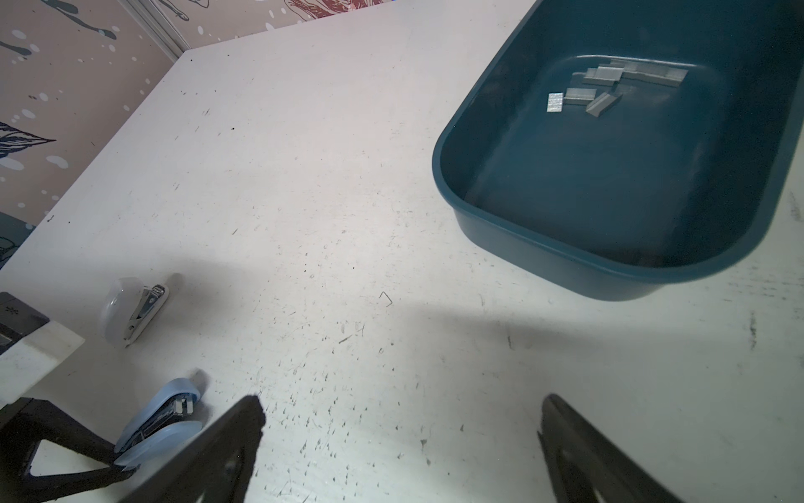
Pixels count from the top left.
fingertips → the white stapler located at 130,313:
32 centimeters
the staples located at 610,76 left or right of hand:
right
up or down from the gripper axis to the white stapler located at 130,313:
down
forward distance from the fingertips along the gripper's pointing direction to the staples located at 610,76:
23 centimeters
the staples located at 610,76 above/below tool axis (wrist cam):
up: 10 centimeters
